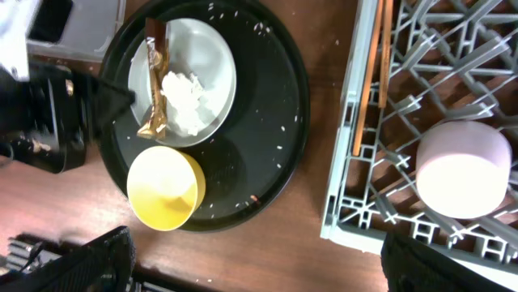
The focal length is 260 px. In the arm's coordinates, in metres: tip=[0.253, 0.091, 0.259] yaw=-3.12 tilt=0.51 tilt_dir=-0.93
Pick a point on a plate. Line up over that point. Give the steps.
Plate: pixel (200, 53)
Going straight down, the gripper lands at: (319, 168)
Offset right in the image ~ -0.178 m
Offset up in the image ~ 0.167 m
Image right, in the arm's axes = (cos(yaw), sin(yaw)) = (cos(-3.12), sin(-3.12)) = (-1.000, -0.022)
Image up, in the arm's axes = (-sin(yaw), cos(yaw)) = (0.022, -1.000)
Move = offset right * image right + offset up * image up = -0.178 * (-1.000, -0.022) + 0.167 * (0.022, -1.000) = (0.182, -0.163) m
Goal = tip + move = (0.253, 0.091) + (0.182, -0.163) = (0.435, -0.072) m
Distance to move = sqrt(0.182**2 + (-0.163)**2) = 0.244 m
Already lined up (within 0.02 m)? 0.244 >= 0.02, so no
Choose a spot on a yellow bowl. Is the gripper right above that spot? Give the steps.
Yellow bowl: pixel (166, 178)
Going straight down, the gripper lands at: (319, 168)
Offset right in the image ~ -0.239 m
Offset up in the image ~ -0.024 m
Image right, in the arm's axes = (cos(yaw), sin(yaw)) = (cos(-3.12), sin(-3.12)) = (-1.000, -0.022)
Image up, in the arm's axes = (-sin(yaw), cos(yaw)) = (0.022, -1.000)
Move = offset right * image right + offset up * image up = -0.239 * (-1.000, -0.022) + (-0.024) * (0.022, -1.000) = (0.238, 0.029) m
Goal = tip + move = (0.253, 0.091) + (0.238, 0.029) = (0.491, 0.120) m
Distance to move = sqrt(0.238**2 + 0.029**2) = 0.240 m
Lined up (within 0.02 m)? 0.240 >= 0.02, so no
